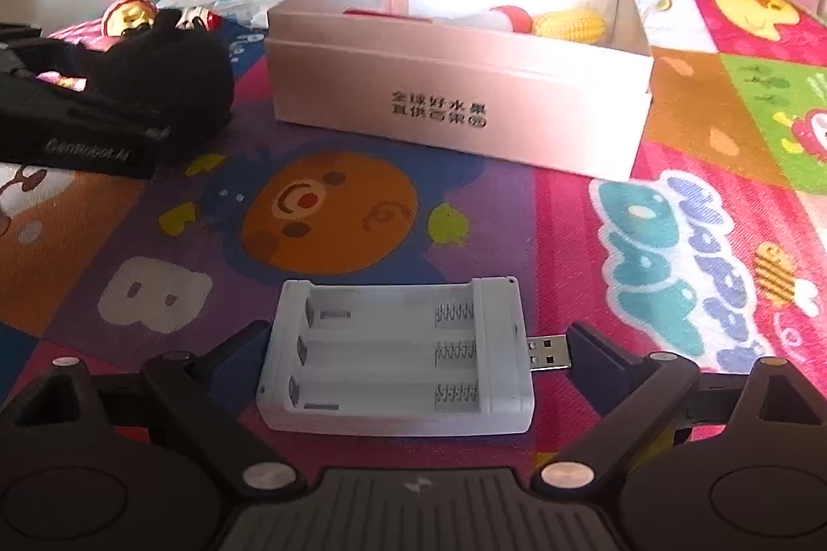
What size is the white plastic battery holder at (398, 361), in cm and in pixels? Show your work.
Physical size ≈ 6.4 cm
Opposite edges: (264, 360), (530, 356)
Apparent size = √((530 − 264)² + (360 − 356)²) = 266 px
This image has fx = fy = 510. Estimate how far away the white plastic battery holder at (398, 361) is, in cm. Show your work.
Distance from the camera = focal length × physical size ÷ apparent size = 510 × 6.4 ÷ 266 = 12.3 cm
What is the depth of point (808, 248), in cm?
23.7
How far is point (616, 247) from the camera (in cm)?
21.0
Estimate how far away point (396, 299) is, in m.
0.132
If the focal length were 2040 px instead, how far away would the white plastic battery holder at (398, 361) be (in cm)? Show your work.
Distance from the camera = focal length × physical size ÷ apparent size = 2040 × 6.4 ÷ 266 = 49.1 cm
